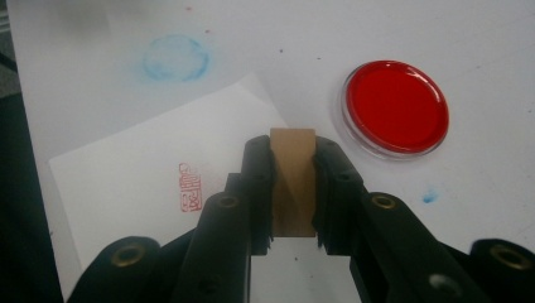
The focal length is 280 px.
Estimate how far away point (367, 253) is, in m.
0.07
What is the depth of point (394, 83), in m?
0.21
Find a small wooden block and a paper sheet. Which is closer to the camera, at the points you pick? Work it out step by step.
Small wooden block: at (292, 142), depth ~ 9.7 cm
Paper sheet: at (138, 179), depth ~ 17.3 cm
Depths: 9.7 < 17.3
Closer: small wooden block
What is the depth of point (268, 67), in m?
0.21
